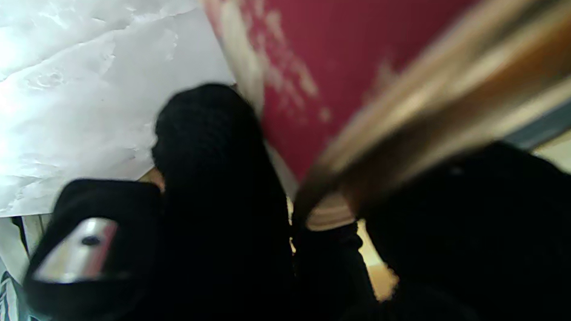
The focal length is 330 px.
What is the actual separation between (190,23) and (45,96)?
0.134 meters

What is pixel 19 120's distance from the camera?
0.900 ft

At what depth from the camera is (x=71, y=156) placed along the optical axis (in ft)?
1.180

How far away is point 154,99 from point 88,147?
107mm

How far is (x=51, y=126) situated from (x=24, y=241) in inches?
26.93

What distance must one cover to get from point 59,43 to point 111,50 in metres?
0.033

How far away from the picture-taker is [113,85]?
273mm

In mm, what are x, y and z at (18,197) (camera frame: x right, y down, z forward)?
(-338, 47, 410)

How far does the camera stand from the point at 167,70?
28.0 centimetres

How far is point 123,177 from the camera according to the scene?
1.503ft

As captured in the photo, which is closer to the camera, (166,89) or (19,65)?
(19,65)

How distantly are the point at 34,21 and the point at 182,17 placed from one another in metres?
0.090

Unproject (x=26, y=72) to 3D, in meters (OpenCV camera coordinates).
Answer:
(-0.186, -0.063, 0.230)

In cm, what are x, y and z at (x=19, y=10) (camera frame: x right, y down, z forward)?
(-15.6, -8.8, 18.5)

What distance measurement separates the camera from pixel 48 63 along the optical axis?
229mm

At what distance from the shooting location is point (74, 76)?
0.249 m

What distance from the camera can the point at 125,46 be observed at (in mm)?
239

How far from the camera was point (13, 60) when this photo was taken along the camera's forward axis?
216 millimetres

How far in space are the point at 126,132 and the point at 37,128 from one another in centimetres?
8.0
